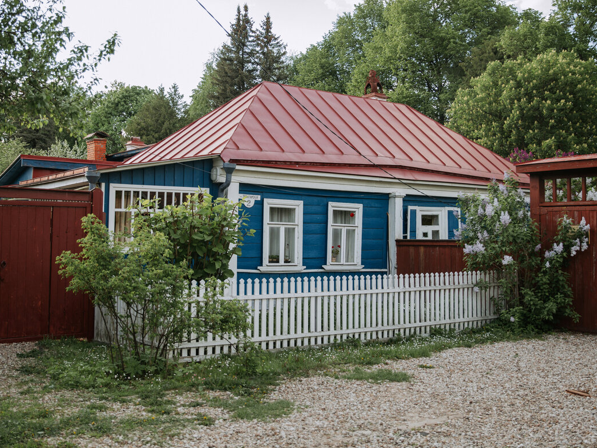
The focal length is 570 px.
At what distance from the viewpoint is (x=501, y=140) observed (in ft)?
98.1

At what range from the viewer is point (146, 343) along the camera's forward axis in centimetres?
842

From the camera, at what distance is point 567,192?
11.2 meters

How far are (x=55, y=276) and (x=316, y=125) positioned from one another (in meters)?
7.62

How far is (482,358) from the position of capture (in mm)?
8633

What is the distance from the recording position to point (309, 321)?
31.4 feet

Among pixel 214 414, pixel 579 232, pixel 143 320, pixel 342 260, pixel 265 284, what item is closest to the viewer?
pixel 214 414

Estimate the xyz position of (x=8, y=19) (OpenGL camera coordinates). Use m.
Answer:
(-4.26, 3.00, -8.40)

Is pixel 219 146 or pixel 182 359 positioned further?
pixel 219 146

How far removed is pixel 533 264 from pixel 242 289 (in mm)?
5771

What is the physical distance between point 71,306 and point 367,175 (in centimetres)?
699

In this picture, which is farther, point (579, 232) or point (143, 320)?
point (579, 232)

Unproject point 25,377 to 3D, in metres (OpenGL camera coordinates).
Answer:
(-3.35, -1.89, -7.03)

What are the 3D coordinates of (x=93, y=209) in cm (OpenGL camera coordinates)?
(-347, 24, -967)

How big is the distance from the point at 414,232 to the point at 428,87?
91.7 ft

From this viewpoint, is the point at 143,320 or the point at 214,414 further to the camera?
the point at 143,320

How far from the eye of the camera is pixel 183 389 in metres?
6.62

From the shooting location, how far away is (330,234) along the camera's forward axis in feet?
42.1

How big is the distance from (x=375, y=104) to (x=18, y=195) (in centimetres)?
1170

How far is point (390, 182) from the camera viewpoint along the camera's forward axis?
1378 centimetres

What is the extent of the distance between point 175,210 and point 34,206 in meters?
2.93

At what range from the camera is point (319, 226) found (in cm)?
1276

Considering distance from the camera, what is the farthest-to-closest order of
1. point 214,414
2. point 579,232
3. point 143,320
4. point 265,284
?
point 579,232, point 265,284, point 143,320, point 214,414
